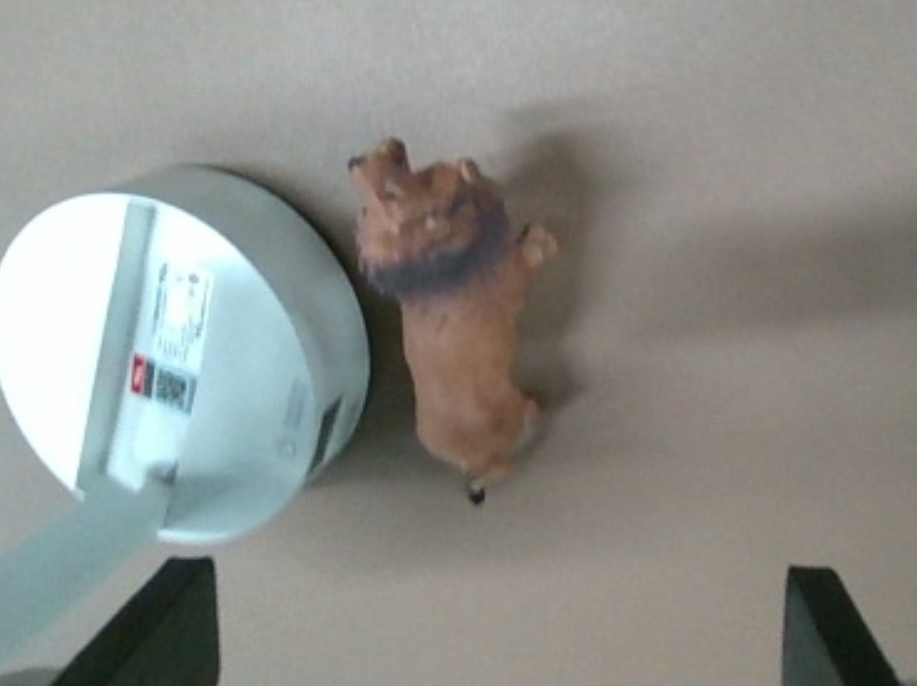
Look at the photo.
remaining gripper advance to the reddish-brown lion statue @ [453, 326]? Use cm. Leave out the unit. 7.7
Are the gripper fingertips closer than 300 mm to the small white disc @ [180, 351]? Yes
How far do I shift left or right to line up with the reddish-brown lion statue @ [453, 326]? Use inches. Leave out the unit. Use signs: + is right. -0.6
